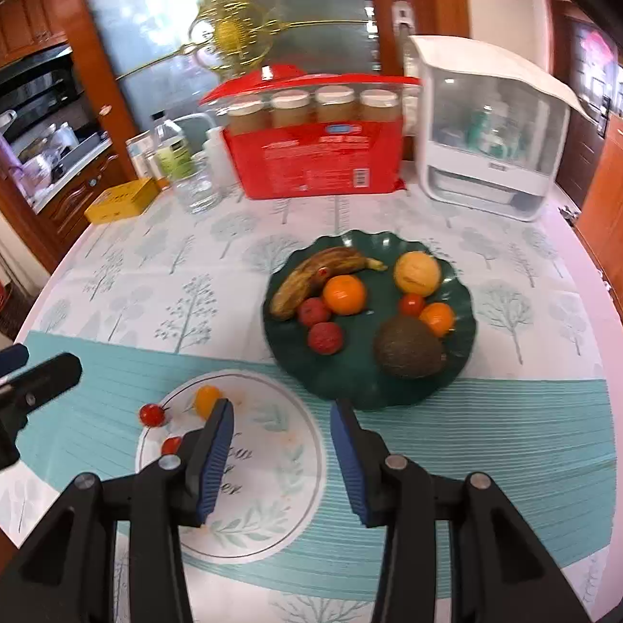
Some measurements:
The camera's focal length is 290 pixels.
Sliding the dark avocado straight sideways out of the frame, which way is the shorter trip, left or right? Right
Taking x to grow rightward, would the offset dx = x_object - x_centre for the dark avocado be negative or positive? Positive
